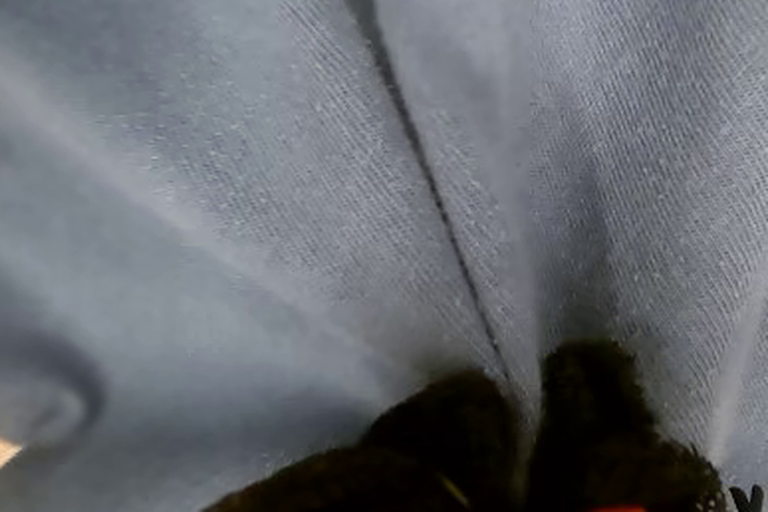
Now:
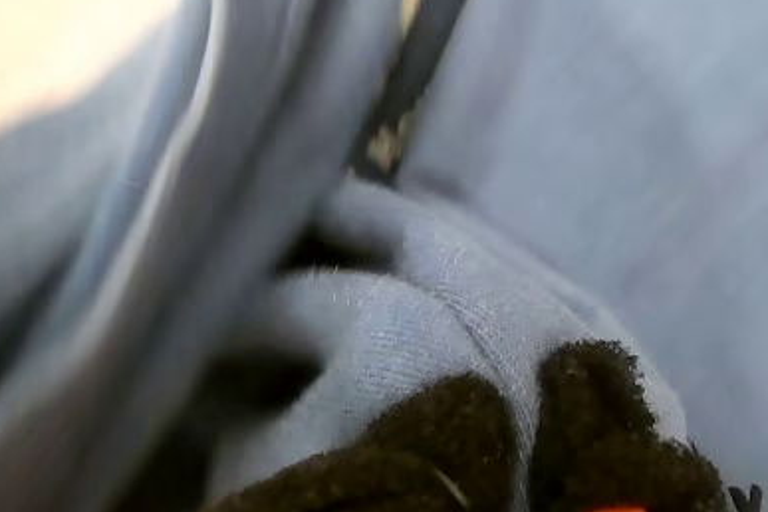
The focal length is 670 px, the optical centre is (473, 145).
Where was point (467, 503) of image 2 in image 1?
on the gripper
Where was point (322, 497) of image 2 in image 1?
on the gripper
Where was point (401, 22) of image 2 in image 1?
out of view
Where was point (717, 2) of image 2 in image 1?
out of view
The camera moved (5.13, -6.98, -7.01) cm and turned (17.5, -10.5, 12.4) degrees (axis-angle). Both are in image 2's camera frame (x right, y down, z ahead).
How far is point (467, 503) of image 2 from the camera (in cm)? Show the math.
Match in image 1: it moves with the camera, so can't triangulate
Depth by eye ≈ 8.6 cm
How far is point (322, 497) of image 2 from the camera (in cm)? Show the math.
Match in image 1: it moves with the camera, so can't triangulate
Depth by eye ≈ 8.2 cm
